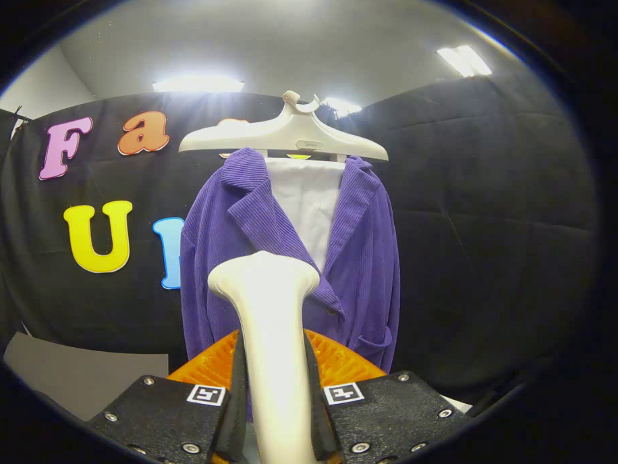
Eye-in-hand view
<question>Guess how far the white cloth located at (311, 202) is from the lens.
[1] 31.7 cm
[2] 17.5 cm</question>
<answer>1</answer>
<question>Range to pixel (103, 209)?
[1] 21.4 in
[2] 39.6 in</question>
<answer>1</answer>
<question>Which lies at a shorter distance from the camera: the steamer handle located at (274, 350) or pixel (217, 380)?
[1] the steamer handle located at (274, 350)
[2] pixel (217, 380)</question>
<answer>2</answer>
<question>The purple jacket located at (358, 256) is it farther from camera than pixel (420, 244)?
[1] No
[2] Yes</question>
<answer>1</answer>
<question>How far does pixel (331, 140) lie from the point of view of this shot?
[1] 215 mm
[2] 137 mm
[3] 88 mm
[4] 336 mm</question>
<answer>4</answer>
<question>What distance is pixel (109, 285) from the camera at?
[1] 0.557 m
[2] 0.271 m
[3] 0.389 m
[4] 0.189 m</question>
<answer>1</answer>
